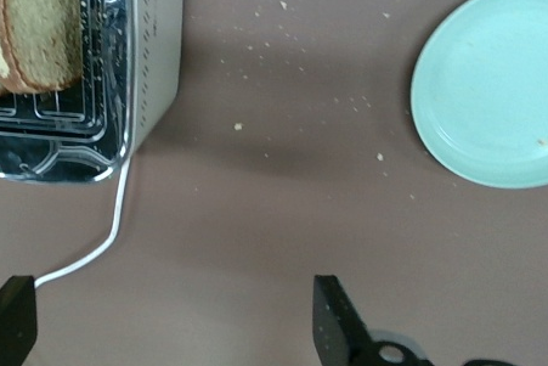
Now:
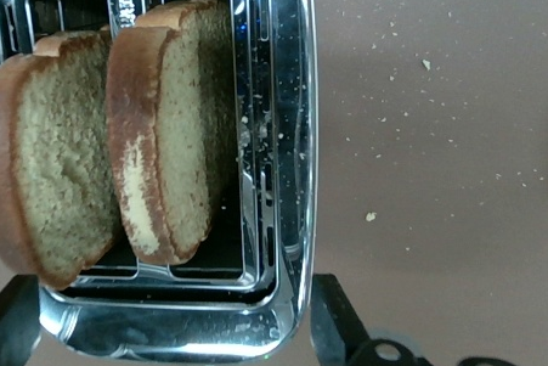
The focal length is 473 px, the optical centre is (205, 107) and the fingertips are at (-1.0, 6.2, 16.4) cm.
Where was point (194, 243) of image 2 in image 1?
[46, 84]
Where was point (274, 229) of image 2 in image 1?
[103, 84]
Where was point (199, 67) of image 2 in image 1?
out of view
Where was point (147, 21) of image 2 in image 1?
out of view
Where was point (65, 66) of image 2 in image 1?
out of view
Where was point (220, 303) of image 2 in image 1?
[69, 136]
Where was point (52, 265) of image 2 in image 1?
out of view
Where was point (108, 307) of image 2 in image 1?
out of view
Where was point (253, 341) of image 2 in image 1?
[91, 165]
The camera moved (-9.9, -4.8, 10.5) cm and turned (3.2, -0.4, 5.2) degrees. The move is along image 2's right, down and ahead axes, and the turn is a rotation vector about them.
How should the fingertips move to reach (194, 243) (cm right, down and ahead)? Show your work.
Match in image 1: (46, 84)
Lens distortion: small
With the camera's turn undone = (46, 84) rotated by (-3.2, 0.4, -5.2) degrees = (49, 125)
Disparity in x = 49 − 194 = -145 px
Pixels from centre = 49 − 205 = -156 px
Depth = (focal length × move right − pixels from centre × move ahead) ÷ disparity = (473 × (-9.9) − (-156) × 10.5) ÷ (-145) = (-4682.7 − (-1638)) ÷ (-145) = -3044.7 ÷ (-145) = 21.0 cm
Right of the camera = (x − centre x) × depth ÷ focal length = (194 − 205) × 21.0 ÷ 473 = -0.5 cm
Down from the camera = (y − centre y) × depth ÷ focal length = (243 − 107) × 21.0 ÷ 473 = 6.0 cm
From the fingertips = (right, down, depth) − fingertips = (-0.5, 6.0, 21.0) − (-1.0, 6.2, 16.4) = (0.5, -0.2, 4.6) cm
Between the fingers? no
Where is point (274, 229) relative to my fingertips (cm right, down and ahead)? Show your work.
Match in image 1: (103, 84)
Lens distortion: small
With the camera's turn undone = (103, 84) rotated by (-3.2, 0.4, -5.2) degrees = (106, 120)
Disparity in x = 106 − 274 = -168 px
Pixels from centre = 106 − 205 = -99 px
Depth = (focal length × move right − pixels from centre × move ahead) ÷ disparity = (473 × (-9.9) − (-99) × 10.5) ÷ (-168) = (-4682.7 − (-1039.5)) ÷ (-168) = -3643.2 ÷ (-168) = 21.7 cm
Right of the camera = (x − centre x) × depth ÷ focal length = (274 − 205) × 21.7 ÷ 473 = 3.2 cm
Down from the camera = (y − centre y) × depth ÷ focal length = (229 − 107) × 21.7 ÷ 473 = 5.6 cm
From the fingertips = (right, down, depth) − fingertips = (3.2, 5.6, 21.7) − (-1.0, 6.2, 16.4) = (4.2, -0.6, 5.3) cm
Between the fingers? no
